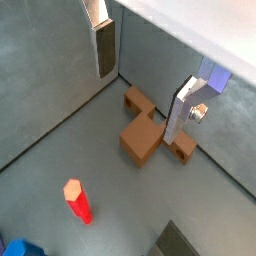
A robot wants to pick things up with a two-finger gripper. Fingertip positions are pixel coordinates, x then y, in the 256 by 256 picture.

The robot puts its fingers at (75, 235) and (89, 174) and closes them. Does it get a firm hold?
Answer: Yes

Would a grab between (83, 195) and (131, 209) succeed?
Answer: No

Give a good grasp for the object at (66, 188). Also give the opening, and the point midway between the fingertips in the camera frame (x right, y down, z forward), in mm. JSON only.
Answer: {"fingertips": [[64, 215], [91, 187]], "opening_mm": 44, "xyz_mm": [-65, 75, 216]}

